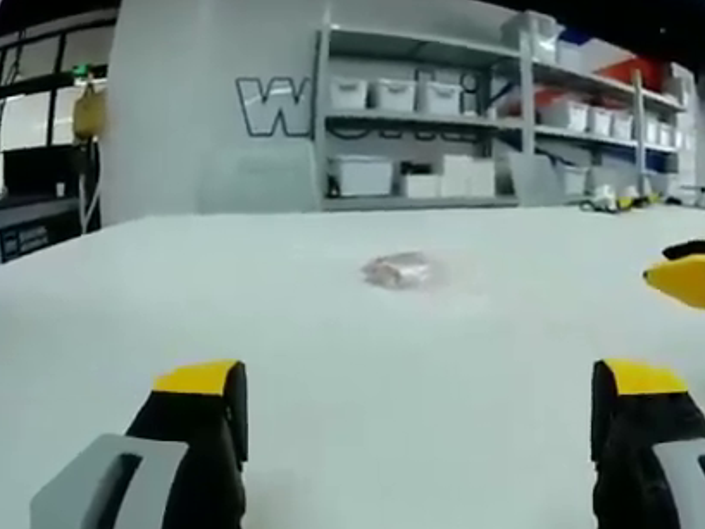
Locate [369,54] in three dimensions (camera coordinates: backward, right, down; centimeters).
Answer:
(-249.9, 8.6, -161.5)

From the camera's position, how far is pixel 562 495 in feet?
0.336

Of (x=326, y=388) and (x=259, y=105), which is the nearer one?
(x=326, y=388)

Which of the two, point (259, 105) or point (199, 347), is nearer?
point (199, 347)

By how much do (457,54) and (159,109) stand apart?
7.699ft

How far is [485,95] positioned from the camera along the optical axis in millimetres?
2906

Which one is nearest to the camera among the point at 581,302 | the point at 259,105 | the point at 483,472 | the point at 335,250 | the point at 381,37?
the point at 483,472

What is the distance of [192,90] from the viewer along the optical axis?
2.320 meters

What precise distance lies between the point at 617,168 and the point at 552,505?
430.0 cm

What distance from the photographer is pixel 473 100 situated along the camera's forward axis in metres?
2.934

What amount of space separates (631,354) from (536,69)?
10.660ft

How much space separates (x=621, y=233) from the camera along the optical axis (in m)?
0.619

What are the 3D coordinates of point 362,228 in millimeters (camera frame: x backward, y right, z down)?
(-793, 22, -78)

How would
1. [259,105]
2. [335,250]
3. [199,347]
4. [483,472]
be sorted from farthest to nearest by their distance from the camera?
[259,105] → [335,250] → [199,347] → [483,472]

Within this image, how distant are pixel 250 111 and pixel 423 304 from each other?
2630 mm

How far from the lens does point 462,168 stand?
8.194 feet

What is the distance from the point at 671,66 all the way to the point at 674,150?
1.555 metres

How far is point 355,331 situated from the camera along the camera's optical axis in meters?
0.279

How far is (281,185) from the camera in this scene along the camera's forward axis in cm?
133.0

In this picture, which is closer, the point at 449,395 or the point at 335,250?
the point at 449,395

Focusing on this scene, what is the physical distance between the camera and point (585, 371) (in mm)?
185

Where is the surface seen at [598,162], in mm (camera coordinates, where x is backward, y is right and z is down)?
(-3227, 2684, -1052)

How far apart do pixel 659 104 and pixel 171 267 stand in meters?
4.752
